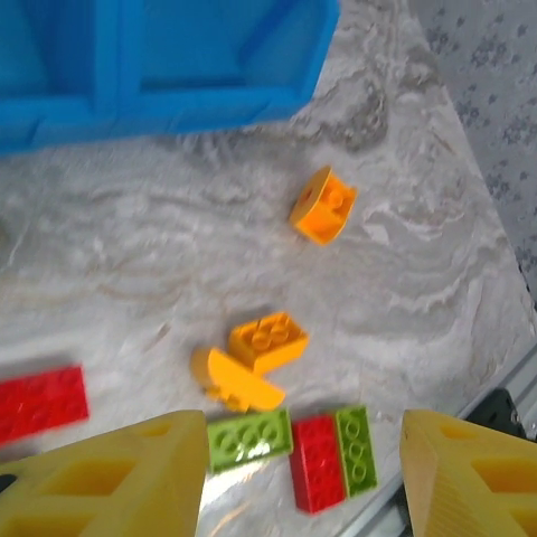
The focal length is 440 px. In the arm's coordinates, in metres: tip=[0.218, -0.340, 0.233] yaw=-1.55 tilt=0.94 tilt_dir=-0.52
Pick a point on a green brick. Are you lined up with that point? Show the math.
Green brick: at (251, 436)
Spot straight below the gripper: (96, 419)
Offset right in the image ≈ 0.101 m
Offset up in the image ≈ -0.011 m
Image right, in the arm's axes = (cos(yaw), sin(yaw)) = (cos(-1.55), sin(-1.55)) = (0.021, -1.000)
Image up, in the arm's axes = (-sin(yaw), cos(yaw)) = (1.000, 0.021)
Move = offset right × image right + offset up × image up = 0.101 × (0.021, -1.000) + (-0.011) × (1.000, 0.021) = (-0.009, -0.101) m
Goal = tip + move = (0.218, -0.340) + (-0.009, -0.101) = (0.209, -0.441) m
Distance to move = √((-0.009)² + (-0.101)²) = 0.101 m
Lined up (within 0.02 m)? 0.101 ≥ 0.02, so no
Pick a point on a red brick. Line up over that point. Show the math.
Red brick: at (318, 461)
Spot straight below the gripper: (96, 419)
Offset right in the image ≈ 0.151 m
Offset up in the image ≈ -0.028 m
Image right, in the arm's axes = (cos(yaw), sin(yaw)) = (cos(-1.55), sin(-1.55)) = (0.021, -1.000)
Image up, in the arm's axes = (-sin(yaw), cos(yaw)) = (1.000, 0.021)
Move = offset right × image right + offset up × image up = 0.151 × (0.021, -1.000) + (-0.028) × (1.000, 0.021) = (-0.025, -0.152) m
Goal = tip + move = (0.218, -0.340) + (-0.025, -0.152) = (0.193, -0.492) m
Distance to move = √((-0.025)² + (-0.152)²) = 0.154 m
Already lined up (within 0.02 m)? 0.154 ≥ 0.02, so no
